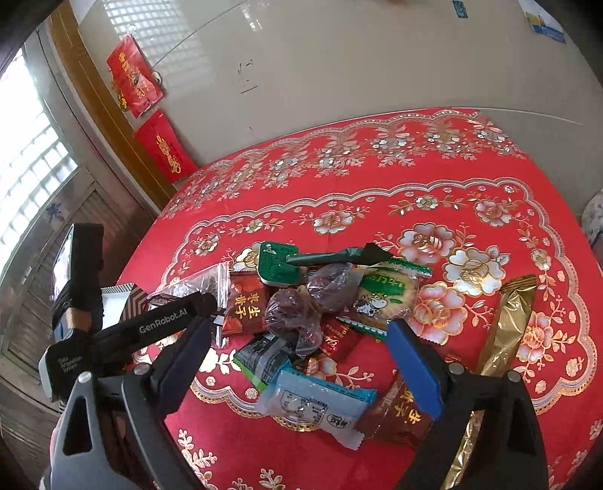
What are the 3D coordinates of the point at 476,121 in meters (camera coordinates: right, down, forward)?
(0.364, -0.272, 0.311)

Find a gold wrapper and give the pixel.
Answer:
(509, 324)

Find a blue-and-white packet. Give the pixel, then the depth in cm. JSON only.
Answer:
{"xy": [320, 403], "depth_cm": 13.2}

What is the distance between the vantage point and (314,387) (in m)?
0.14

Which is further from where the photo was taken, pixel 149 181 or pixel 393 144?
pixel 149 181

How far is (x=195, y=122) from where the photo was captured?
55.5cm

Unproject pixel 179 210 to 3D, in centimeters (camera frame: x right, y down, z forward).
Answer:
(-29.1, -10.7, 50.6)

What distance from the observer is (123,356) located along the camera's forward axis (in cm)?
9.8

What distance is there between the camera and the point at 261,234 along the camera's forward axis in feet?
1.04

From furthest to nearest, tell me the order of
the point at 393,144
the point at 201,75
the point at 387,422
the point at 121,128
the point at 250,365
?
the point at 121,128, the point at 201,75, the point at 393,144, the point at 250,365, the point at 387,422

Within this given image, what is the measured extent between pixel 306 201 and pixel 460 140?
0.30 metres

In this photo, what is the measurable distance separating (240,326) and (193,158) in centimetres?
65.9

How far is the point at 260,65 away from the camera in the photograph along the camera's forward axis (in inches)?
16.25

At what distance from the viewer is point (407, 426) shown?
0.346 ft

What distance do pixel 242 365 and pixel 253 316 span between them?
47mm

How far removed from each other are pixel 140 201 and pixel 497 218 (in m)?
0.95

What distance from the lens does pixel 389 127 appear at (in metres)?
0.39

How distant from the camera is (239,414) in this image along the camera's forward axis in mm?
168

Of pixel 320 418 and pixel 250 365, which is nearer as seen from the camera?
pixel 320 418

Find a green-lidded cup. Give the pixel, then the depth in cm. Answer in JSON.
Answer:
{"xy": [279, 264], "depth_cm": 23.6}

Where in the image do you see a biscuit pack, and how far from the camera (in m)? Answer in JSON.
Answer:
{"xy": [388, 298], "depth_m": 0.169}
